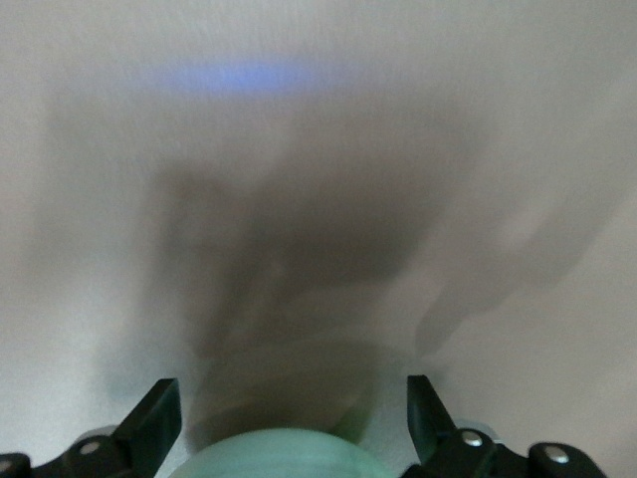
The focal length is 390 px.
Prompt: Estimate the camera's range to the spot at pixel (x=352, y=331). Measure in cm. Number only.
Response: 15.3

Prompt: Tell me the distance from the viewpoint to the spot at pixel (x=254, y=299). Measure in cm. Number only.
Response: 14.1

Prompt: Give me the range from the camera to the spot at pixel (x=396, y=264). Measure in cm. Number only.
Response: 13.9

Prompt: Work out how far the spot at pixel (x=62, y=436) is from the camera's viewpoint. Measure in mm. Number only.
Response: 172

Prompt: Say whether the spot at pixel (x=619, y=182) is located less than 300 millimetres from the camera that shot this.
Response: Yes.

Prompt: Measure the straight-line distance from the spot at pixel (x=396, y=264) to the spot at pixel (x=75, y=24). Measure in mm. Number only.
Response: 117

